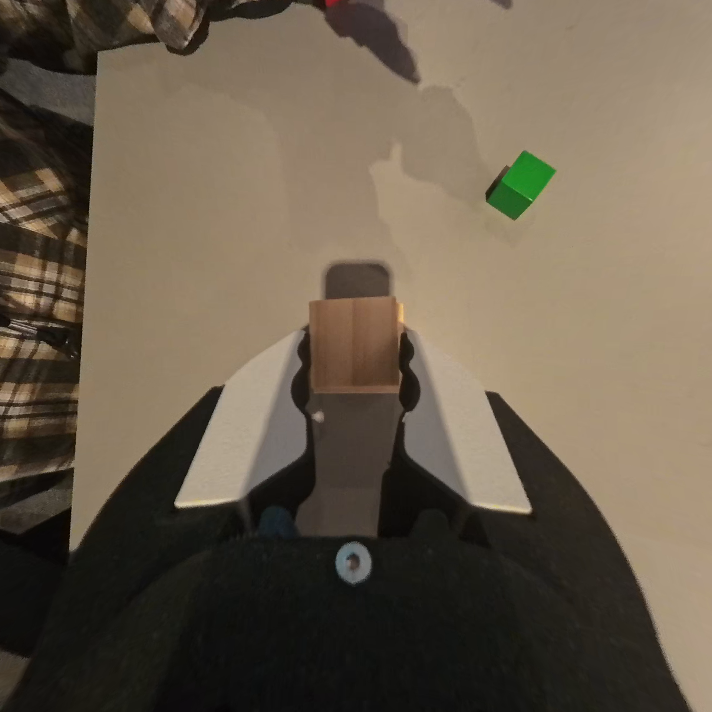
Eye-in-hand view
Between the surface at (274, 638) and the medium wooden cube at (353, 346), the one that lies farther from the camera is the medium wooden cube at (353, 346).
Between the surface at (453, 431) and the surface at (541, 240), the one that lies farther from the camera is the surface at (541, 240).
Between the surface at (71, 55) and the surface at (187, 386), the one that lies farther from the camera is the surface at (71, 55).
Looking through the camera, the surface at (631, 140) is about 8.3 in away.
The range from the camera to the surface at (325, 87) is 9.0 in.
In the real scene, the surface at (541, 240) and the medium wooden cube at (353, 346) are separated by 6.9 in, point to point.
